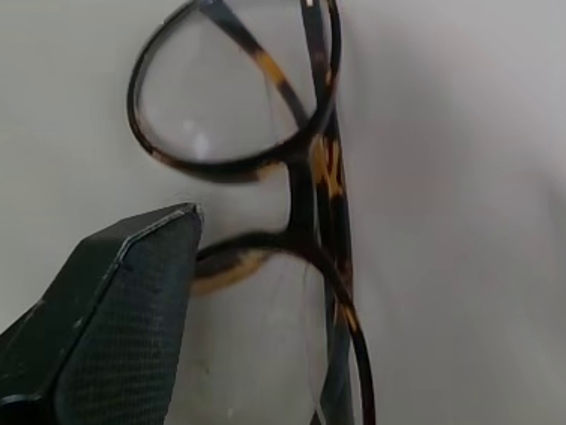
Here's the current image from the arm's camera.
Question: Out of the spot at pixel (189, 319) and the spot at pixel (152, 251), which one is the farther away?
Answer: spot at pixel (189, 319)

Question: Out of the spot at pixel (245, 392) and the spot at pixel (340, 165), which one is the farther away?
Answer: spot at pixel (340, 165)

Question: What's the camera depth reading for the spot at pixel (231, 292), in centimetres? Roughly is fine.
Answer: 13

